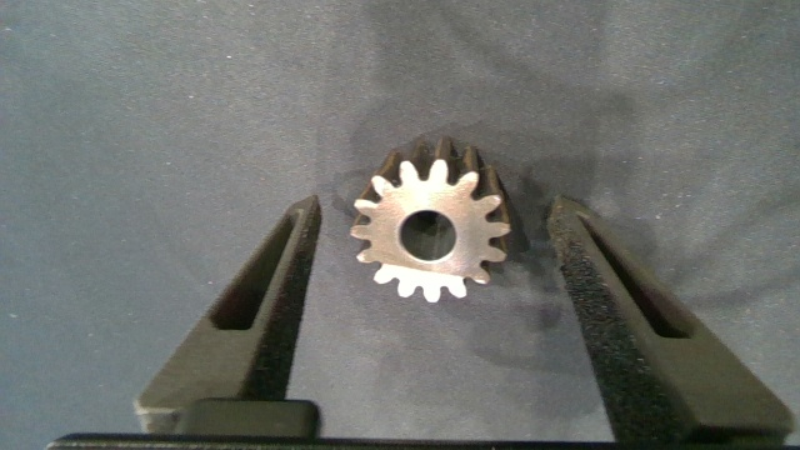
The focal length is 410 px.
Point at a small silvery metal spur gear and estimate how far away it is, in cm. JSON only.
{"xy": [423, 250], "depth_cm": 11.4}
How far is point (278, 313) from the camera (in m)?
0.08
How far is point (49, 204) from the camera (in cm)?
15.1
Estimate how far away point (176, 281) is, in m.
0.16
